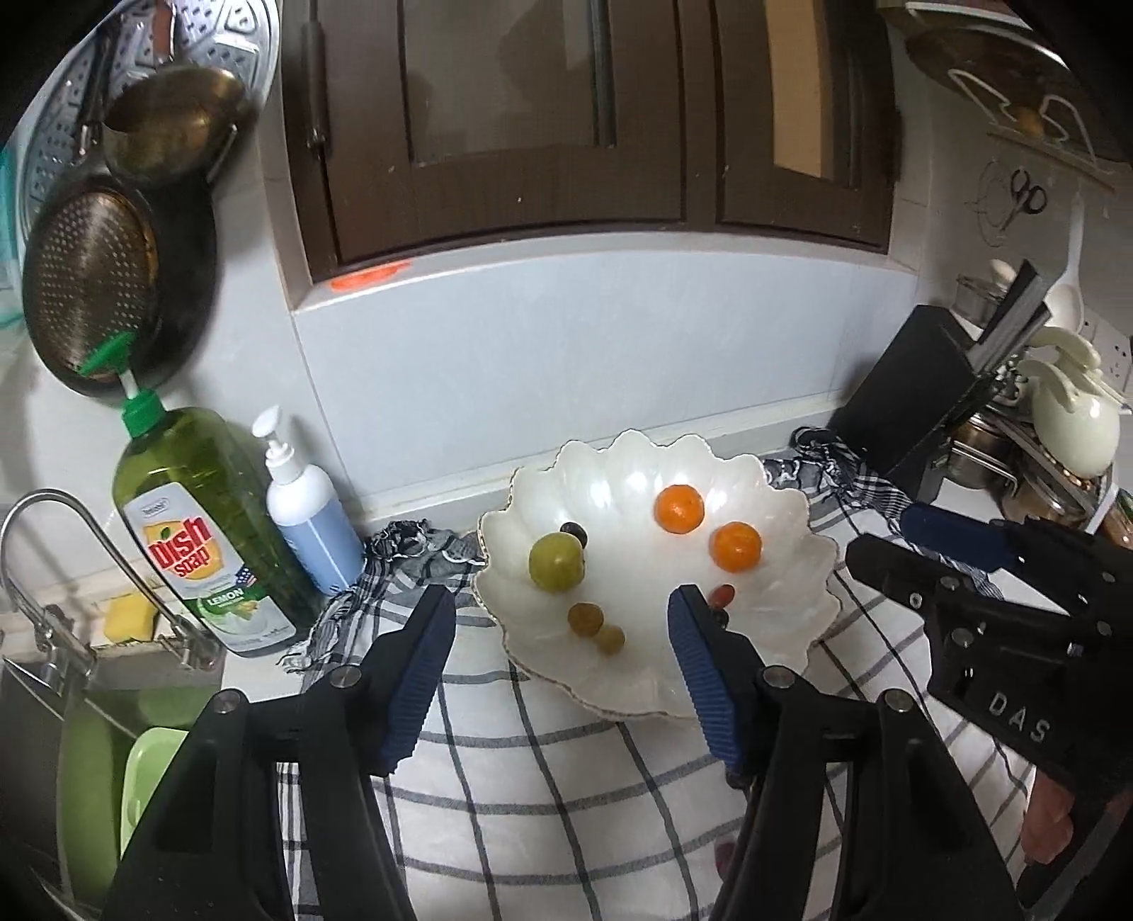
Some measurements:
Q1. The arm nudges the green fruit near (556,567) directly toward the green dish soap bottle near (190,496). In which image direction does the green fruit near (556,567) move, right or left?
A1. left

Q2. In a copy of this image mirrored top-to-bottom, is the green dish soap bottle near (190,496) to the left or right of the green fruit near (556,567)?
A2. left

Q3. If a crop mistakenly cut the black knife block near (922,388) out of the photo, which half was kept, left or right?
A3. left

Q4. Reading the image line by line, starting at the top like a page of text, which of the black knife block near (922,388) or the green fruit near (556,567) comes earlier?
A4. the black knife block

